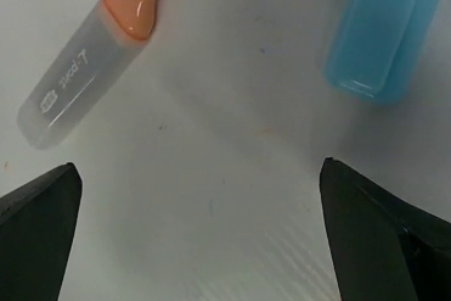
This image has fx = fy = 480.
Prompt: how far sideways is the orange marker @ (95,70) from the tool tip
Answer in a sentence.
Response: The horizontal offset in the image from the tool tip to the orange marker @ (95,70) is 4.5 cm to the left.

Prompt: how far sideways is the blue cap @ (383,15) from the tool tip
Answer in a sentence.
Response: The horizontal offset in the image from the tool tip to the blue cap @ (383,15) is 4.9 cm to the right.

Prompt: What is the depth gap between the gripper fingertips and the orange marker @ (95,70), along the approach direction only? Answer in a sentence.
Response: Moving straight along its axis, the tool tip reaches the level of the orange marker @ (95,70) after 5.9 cm.

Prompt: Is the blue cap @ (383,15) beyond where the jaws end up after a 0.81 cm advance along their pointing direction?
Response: Yes

